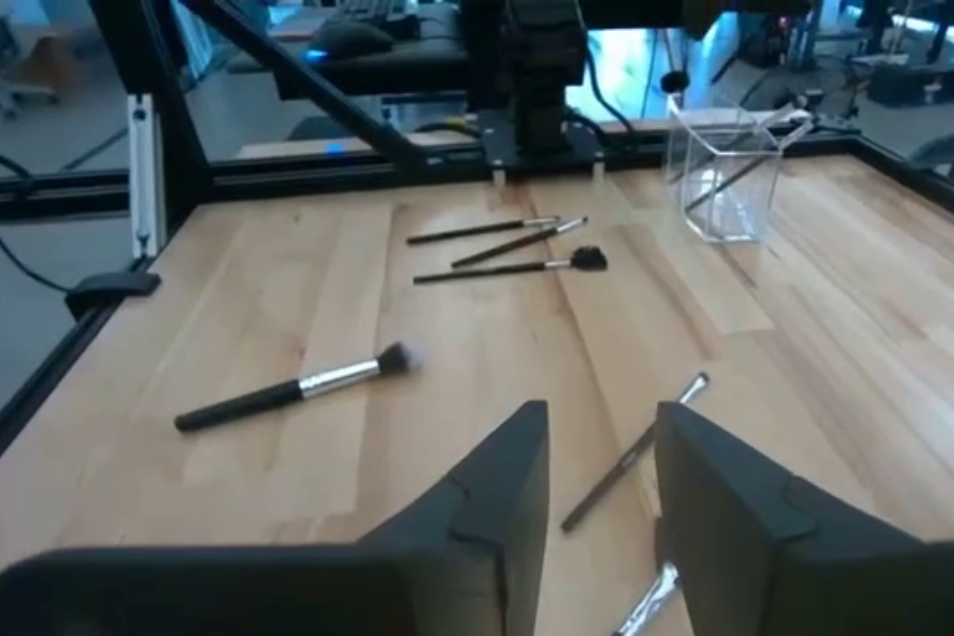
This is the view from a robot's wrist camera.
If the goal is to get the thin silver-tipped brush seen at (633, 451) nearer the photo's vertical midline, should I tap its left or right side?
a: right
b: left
a
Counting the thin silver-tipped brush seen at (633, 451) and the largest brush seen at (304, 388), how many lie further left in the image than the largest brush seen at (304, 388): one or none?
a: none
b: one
a
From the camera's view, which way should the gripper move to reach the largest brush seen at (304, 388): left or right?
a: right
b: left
b
